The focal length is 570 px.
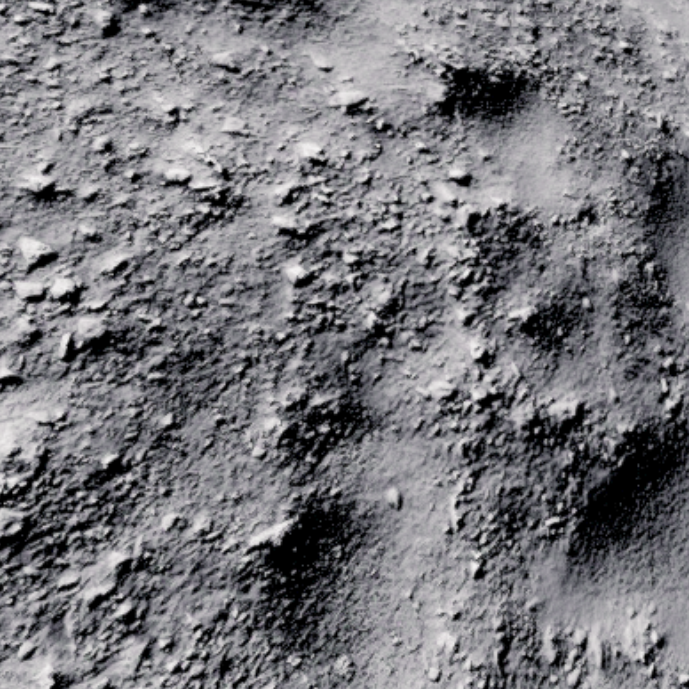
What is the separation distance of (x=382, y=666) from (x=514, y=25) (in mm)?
3163

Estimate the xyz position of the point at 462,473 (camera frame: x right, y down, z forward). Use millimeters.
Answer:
(410, 444, 1869)

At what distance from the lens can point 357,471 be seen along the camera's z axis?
69.1 inches

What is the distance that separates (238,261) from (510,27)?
220 cm

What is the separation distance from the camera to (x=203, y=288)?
6.12 feet

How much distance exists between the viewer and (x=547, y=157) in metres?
2.76

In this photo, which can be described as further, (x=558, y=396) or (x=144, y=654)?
(x=558, y=396)

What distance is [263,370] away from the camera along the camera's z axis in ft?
5.92

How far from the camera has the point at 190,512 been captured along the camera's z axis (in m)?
1.56

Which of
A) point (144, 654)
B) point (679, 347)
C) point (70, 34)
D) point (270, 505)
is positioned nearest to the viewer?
point (144, 654)

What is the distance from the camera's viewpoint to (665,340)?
98.8 inches

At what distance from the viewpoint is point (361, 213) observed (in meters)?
2.20

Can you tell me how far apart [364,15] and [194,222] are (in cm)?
143

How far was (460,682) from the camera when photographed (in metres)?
1.57

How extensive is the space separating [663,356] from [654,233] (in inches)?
28.9

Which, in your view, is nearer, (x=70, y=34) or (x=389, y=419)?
(x=389, y=419)

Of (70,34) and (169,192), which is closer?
(169,192)

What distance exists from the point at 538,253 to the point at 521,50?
4.23 feet

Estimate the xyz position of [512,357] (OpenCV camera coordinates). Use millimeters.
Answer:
(664, 58, 2154)

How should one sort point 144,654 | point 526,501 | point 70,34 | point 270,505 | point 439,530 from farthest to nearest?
point 70,34 > point 526,501 > point 439,530 > point 270,505 > point 144,654

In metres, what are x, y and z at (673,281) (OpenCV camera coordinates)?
(1.67, -0.31, 2.71)

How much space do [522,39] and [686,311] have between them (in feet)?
5.53

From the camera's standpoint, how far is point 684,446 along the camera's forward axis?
7.45 ft
